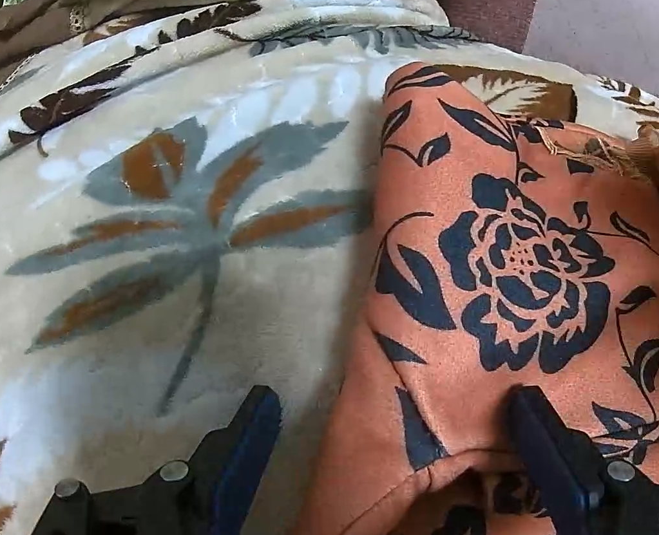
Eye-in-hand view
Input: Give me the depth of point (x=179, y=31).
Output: Approximately 23.9 centimeters.
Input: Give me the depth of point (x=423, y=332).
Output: Approximately 11.1 centimeters.
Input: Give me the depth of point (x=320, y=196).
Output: Approximately 17.3 centimeters.
